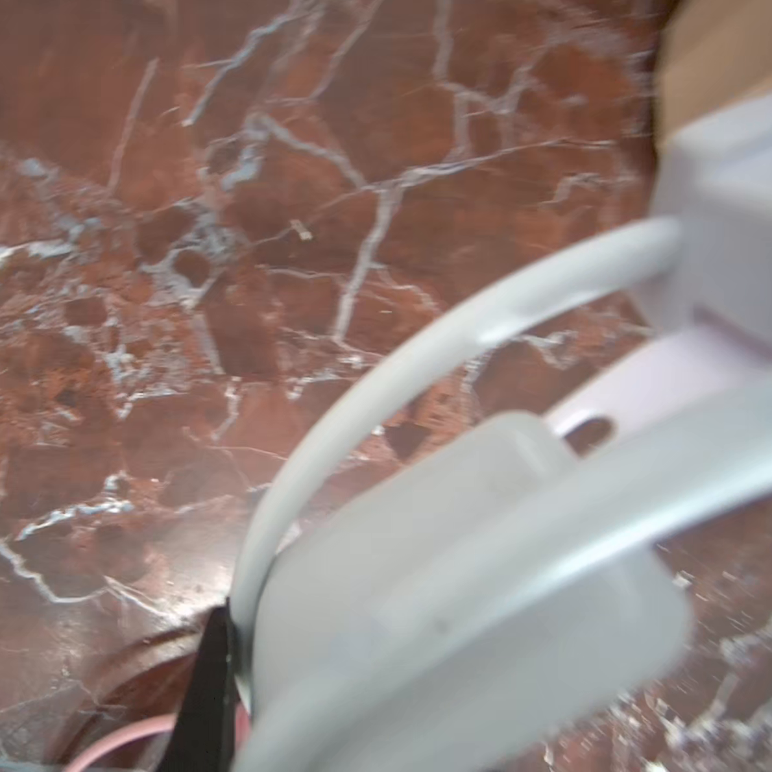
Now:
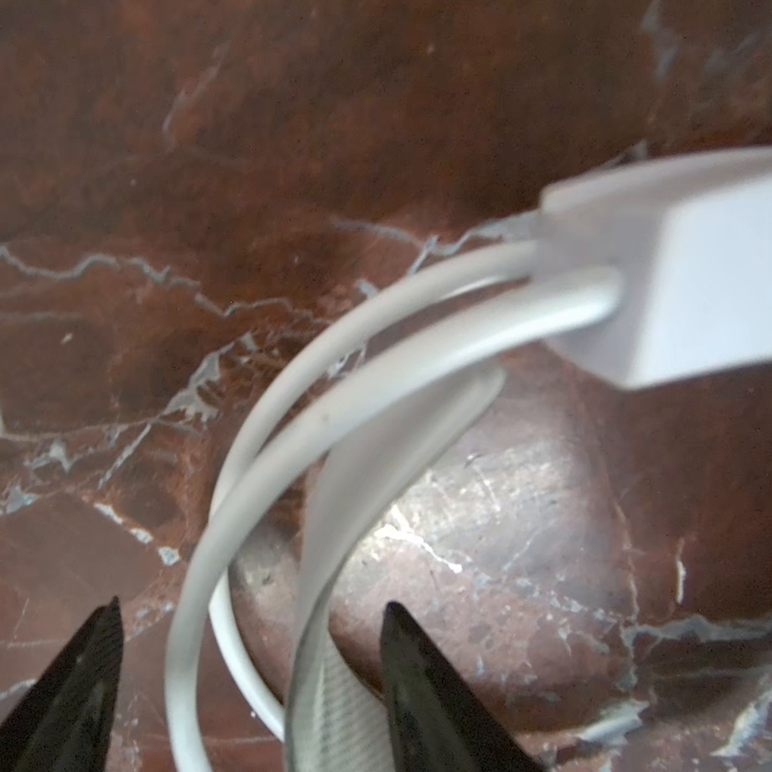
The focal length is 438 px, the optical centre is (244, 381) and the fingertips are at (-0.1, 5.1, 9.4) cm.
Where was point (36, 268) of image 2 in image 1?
[389, 280]
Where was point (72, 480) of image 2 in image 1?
[355, 375]
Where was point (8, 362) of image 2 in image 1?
[358, 311]
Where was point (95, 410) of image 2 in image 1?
[379, 346]
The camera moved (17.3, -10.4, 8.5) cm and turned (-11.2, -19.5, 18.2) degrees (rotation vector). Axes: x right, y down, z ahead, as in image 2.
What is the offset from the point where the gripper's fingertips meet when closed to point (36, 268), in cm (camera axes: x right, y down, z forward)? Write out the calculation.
In image 1: (389, 280)
Lens distortion: small
With the camera's turn undone = (389, 280) rotated by (11.2, 19.5, -18.2) degrees = (534, 73)
Shift in x = 534 − 36 = 498 px
Pixels from centre = 534 − 244 = 290 px
Depth = (focal length × move right − pixels from centre × move ahead) / shift = (438 × 17.3 − 290 × 8.5) / 498 = (7577.4 − 2465) / 498 = 5112.4 / 498 = 10.3 cm
Right of the camera ≈ -4.9 cm
Down from the camera ≈ -2.5 cm
Offset = (right, down, depth) − fingertips = (-4.9, -2.5, 10.3) − (-0.1, 5.1, 9.4) = (-4.8, -7.6, 0.9) cm
If I closed now, would that point be between the fingertips? no
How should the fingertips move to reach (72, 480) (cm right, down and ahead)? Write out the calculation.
In image 1: (355, 375)
Lens distortion: small
With the camera's turn undone = (355, 375) rotated by (11.2, 19.5, -18.2) degrees = (516, 212)
Shift in x = 516 − 72 = 444 px
Pixels from centre = 516 − 244 = 272 px
Depth = (focal length × move right − pixels from centre × move ahead) / shift = (438 × 17.3 − 272 × 8.5) / 444 = (7577.4 − 2312) / 444 = 5265.4 / 444 = 11.9 cm
Right of the camera ≈ -4.7 cm
Down from the camera ≈ 2.5 cm
Offset = (right, down, depth) − fingertips = (-4.7, 2.5, 11.9) − (-0.1, 5.1, 9.4) = (-4.6, -2.6, 2.5) cm
If I closed now, would that point be between the fingertips? no
